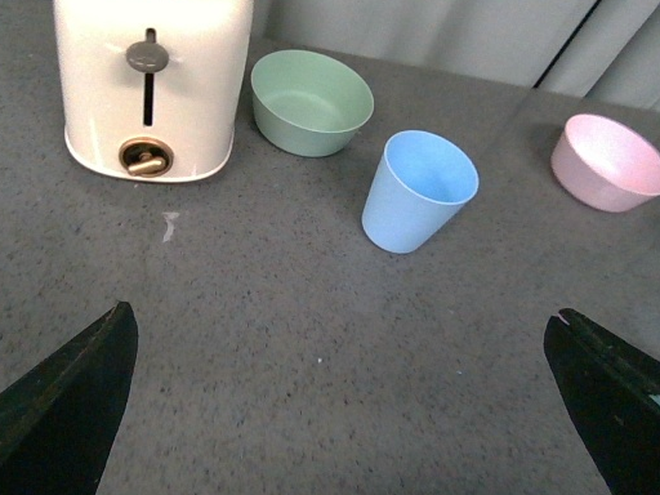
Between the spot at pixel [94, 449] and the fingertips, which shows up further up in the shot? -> The fingertips.
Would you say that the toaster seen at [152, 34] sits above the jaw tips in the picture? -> Yes.
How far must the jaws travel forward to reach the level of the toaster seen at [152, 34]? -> About 24.5 cm.
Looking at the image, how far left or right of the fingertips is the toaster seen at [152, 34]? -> Left: 9.2 cm.
